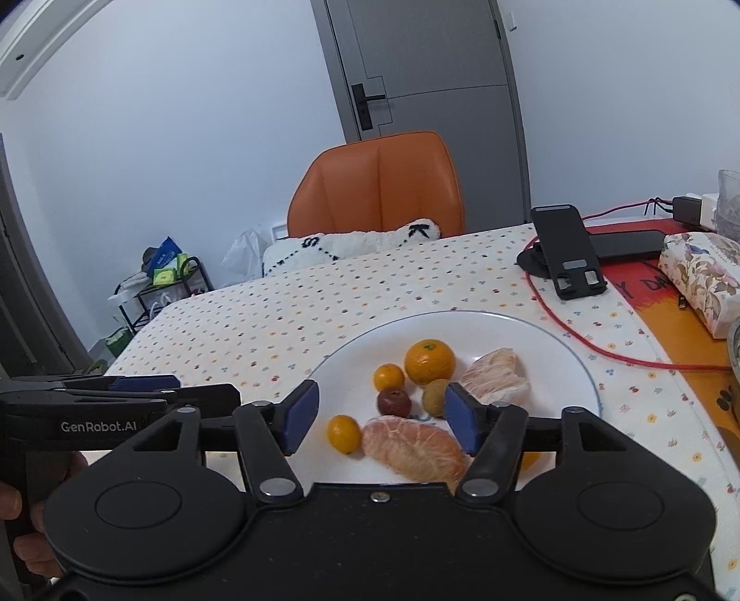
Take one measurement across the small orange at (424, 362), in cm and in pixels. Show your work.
Physical size ≈ 3.8 cm
Endpoints: (405, 367), (453, 355)
Size in the image = √((453 - 405)² + (367 - 355)²) = 49 px
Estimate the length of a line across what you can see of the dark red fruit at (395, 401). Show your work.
Physical size ≈ 2.5 cm
Endpoints: (377, 399), (411, 404)
Size in the image = √((411 - 377)² + (404 - 399)²) = 34 px
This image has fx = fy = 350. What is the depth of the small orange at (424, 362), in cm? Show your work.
Depth = focal length · physical size / size in the image = 350 · 3.8 / 49 = 27.1 cm
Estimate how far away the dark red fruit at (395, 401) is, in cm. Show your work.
Depth = focal length · physical size / size in the image = 350 · 2.5 / 34 = 25.7 cm
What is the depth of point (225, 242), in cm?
179.2
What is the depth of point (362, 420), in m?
0.25
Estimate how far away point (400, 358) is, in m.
0.28
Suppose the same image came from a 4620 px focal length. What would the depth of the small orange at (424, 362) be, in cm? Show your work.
Depth = focal length · physical size / size in the image = 4620 · 3.8 / 49 = 358.3 cm
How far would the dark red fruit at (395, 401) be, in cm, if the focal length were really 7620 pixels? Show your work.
Depth = focal length · physical size / size in the image = 7620 · 2.5 / 34 = 560.3 cm
